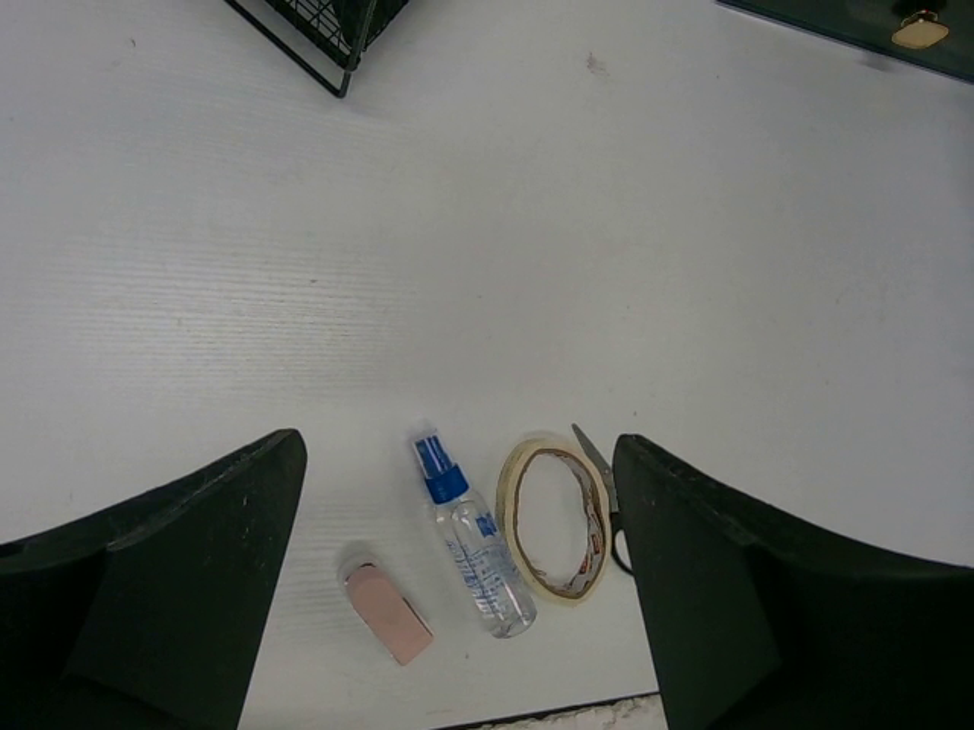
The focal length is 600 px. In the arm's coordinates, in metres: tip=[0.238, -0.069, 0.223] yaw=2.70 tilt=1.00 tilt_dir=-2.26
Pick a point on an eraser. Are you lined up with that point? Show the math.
Eraser: at (390, 610)
Where the gripper would land if lowered vertically: (342, 427)
Offset right in the image ~ 0.022 m
Offset up in the image ~ -0.097 m
Image right, in the arm's axes = (cos(yaw), sin(yaw)) = (cos(2.70), sin(2.70)) = (-0.904, 0.427)
Image up, in the arm's axes = (-sin(yaw), cos(yaw)) = (-0.427, -0.904)
Move = offset right * image right + offset up * image up = 0.022 * (-0.904, 0.427) + (-0.097) * (-0.427, -0.904) = (0.022, 0.097) m
Target = tip + move = (0.238, -0.069) + (0.022, 0.097) = (0.260, 0.028) m
Distance to move = sqrt(0.022**2 + 0.097**2) = 0.099 m
Lined up (within 0.02 m)? 0.099 >= 0.02, so no
